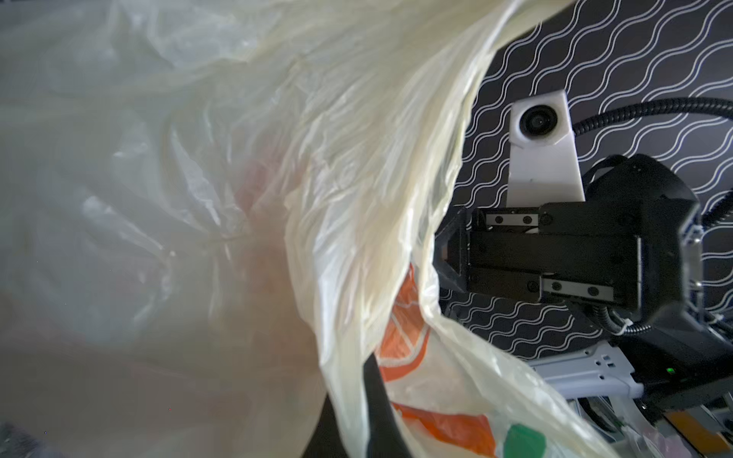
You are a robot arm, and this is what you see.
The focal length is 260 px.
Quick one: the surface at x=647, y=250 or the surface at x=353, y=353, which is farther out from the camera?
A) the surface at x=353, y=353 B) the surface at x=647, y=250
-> B
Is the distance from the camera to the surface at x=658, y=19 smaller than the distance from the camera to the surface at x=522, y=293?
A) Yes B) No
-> B
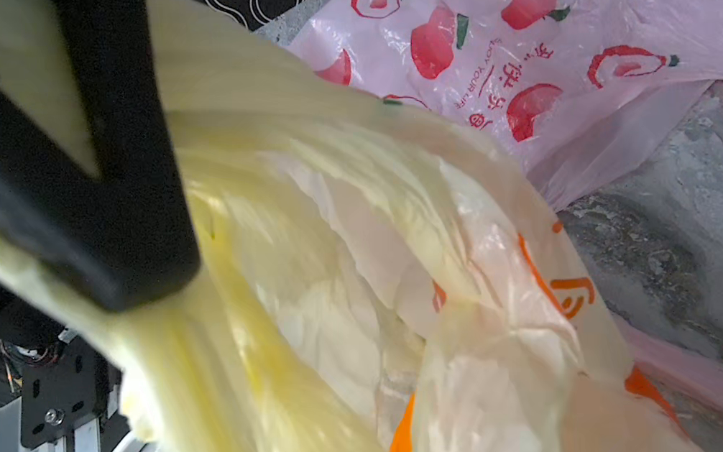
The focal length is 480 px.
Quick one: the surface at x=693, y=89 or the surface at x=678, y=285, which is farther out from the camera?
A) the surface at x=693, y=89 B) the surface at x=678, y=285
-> A
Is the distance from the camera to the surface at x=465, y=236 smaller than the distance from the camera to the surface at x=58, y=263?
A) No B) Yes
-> A
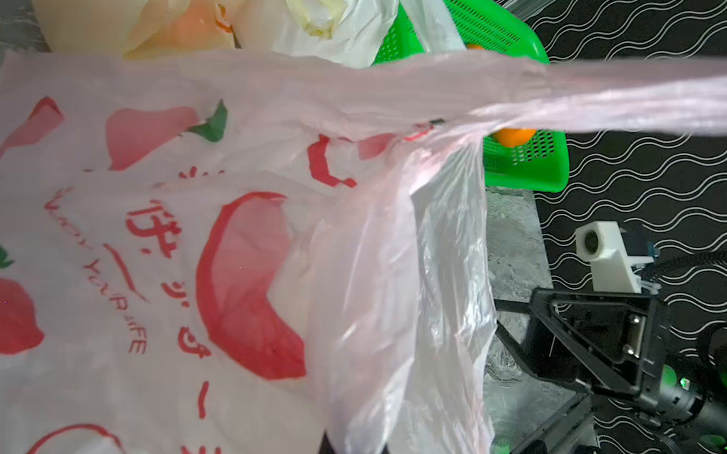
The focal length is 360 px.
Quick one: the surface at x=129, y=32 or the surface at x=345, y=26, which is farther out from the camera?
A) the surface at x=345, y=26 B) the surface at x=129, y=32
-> A
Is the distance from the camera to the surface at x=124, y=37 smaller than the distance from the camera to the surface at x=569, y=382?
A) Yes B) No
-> A
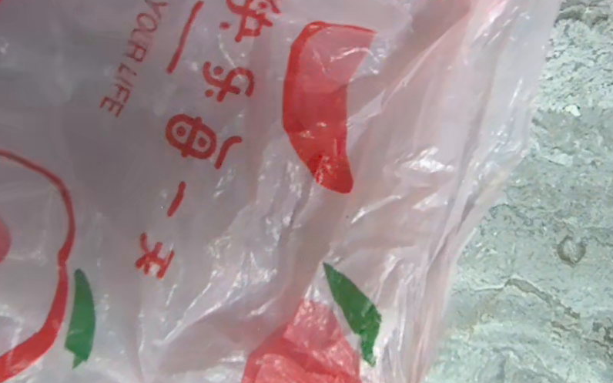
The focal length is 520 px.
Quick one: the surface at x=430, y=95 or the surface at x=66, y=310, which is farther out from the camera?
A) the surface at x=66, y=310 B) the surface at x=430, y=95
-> B
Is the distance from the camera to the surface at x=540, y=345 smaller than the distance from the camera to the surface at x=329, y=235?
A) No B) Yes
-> A
